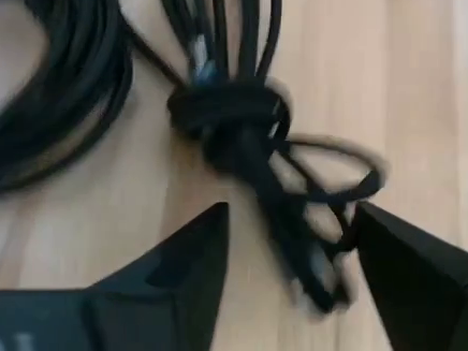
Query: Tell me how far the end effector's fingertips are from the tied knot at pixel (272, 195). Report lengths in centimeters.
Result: 1.1cm in a straight line.
